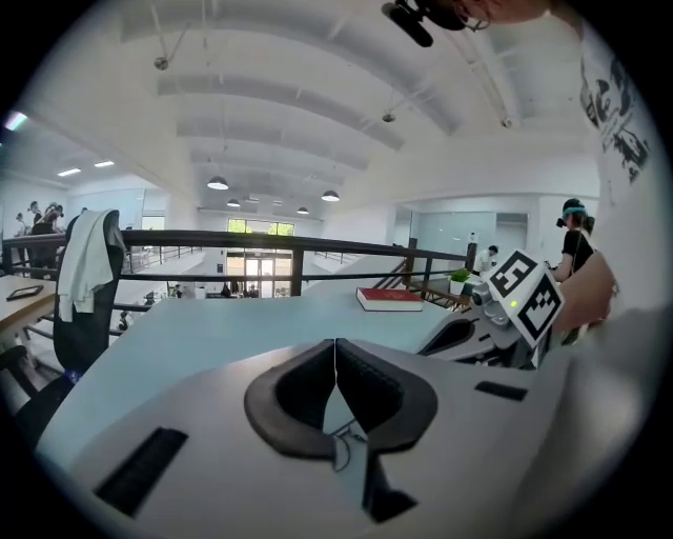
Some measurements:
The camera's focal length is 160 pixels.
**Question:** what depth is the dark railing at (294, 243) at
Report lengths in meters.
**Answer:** 0.84m

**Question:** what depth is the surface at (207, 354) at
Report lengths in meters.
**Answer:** 0.27m

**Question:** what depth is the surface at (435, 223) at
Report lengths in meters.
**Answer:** 4.84m

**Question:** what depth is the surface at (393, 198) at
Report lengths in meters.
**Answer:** 4.17m

